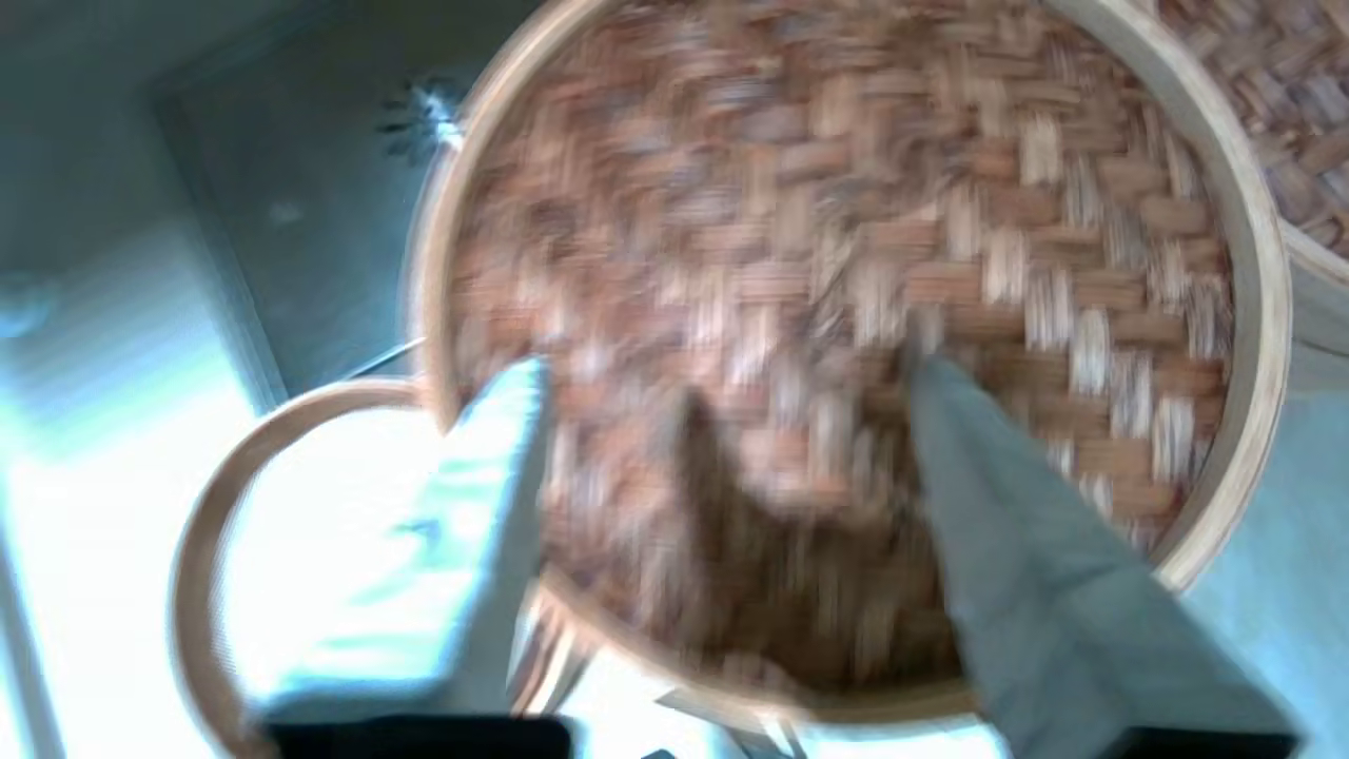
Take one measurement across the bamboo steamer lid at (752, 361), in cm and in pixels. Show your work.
True size ≈ 26.5 cm
Edges: (424, 361), (1286, 361)
Apparent size = 1286 − 424 = 862 px
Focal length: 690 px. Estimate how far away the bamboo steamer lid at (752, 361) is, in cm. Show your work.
Distance from the camera = focal length × true size ÷ apparent size = 690 × 26.5 ÷ 862 = 21.2 cm
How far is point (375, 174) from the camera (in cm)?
52.9
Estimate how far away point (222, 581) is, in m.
0.49
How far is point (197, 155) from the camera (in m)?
0.55
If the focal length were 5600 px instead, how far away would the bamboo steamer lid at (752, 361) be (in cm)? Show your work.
Distance from the camera = focal length × true size ÷ apparent size = 5600 × 26.5 ÷ 862 = 172.2 cm
